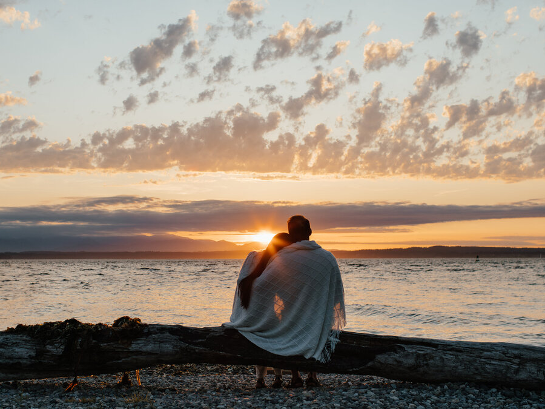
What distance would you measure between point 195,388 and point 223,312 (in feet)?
42.2

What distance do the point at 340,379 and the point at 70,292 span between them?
28.9 metres

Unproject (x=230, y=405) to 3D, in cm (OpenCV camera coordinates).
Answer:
(-61, 292, 682)

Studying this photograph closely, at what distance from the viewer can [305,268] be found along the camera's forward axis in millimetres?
7125

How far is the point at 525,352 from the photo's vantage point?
7274 millimetres

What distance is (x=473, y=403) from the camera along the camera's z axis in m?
6.73

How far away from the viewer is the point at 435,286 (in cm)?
3895

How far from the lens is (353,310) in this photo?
75.2 feet

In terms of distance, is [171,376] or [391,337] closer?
[391,337]

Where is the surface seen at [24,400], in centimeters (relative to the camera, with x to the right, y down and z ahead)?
(-358, 283, 676)

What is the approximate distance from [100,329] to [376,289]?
101ft

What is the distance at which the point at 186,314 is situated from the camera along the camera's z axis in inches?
815

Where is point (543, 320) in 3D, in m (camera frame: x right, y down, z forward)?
(11.18, 4.81, 19.36)

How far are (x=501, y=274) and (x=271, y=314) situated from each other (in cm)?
6653

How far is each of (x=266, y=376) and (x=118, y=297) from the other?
21146 millimetres

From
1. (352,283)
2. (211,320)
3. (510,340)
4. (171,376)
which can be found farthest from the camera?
(352,283)

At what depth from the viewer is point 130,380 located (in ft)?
26.9

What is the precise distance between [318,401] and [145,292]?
28342mm

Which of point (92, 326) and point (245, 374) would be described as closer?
point (92, 326)

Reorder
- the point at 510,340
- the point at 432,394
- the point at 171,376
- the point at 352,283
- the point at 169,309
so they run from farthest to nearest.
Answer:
the point at 352,283 > the point at 169,309 > the point at 510,340 > the point at 171,376 > the point at 432,394

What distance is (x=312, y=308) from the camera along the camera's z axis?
712cm

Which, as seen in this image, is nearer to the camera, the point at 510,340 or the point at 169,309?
the point at 510,340

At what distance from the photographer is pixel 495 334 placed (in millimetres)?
16384
